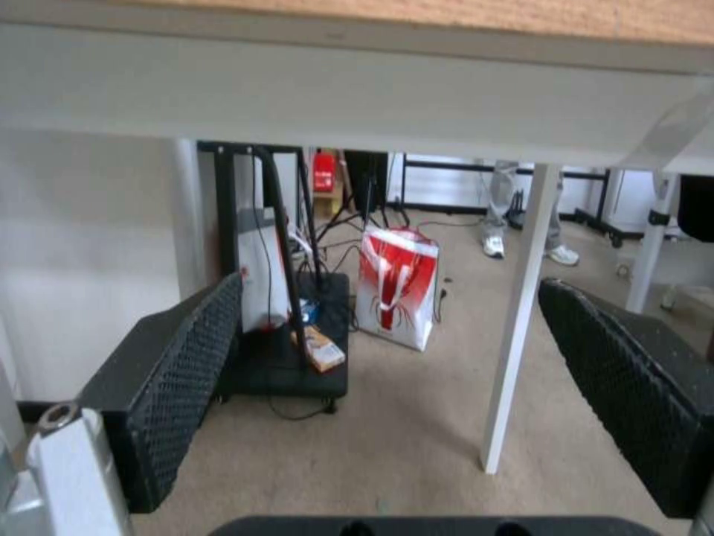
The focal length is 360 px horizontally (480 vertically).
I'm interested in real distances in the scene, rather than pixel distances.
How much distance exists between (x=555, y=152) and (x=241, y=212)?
1.03 metres

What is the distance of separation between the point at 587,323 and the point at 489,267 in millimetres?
2121

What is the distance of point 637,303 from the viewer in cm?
127.8

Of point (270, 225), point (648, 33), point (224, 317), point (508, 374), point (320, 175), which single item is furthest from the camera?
point (320, 175)

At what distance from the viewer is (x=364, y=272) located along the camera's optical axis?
4.545 ft

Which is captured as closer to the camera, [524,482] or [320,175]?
[524,482]

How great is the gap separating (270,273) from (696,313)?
2.08 metres

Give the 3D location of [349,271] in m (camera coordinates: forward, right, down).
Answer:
(1.877, -0.043, 0.011)

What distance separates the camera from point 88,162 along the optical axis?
2.606 ft

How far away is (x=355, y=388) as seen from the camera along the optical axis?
3.869 ft

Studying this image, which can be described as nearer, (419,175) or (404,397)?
(404,397)

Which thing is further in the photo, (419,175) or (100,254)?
(419,175)

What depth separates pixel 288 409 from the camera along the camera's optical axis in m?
1.08

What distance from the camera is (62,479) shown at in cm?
5.4

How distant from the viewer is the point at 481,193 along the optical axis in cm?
290.8

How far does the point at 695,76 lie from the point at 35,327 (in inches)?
48.22

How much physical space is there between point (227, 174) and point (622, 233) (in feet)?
9.22

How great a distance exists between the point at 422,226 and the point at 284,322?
1.58 metres

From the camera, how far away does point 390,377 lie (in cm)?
123.5

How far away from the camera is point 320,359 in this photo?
111.2cm

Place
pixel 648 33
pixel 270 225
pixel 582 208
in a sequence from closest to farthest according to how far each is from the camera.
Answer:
1. pixel 648 33
2. pixel 270 225
3. pixel 582 208

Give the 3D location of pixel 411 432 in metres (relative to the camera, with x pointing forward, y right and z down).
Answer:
(1.044, 0.156, 0.354)

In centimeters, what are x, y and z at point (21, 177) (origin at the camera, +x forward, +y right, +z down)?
(79.8, -74.6, -15.2)
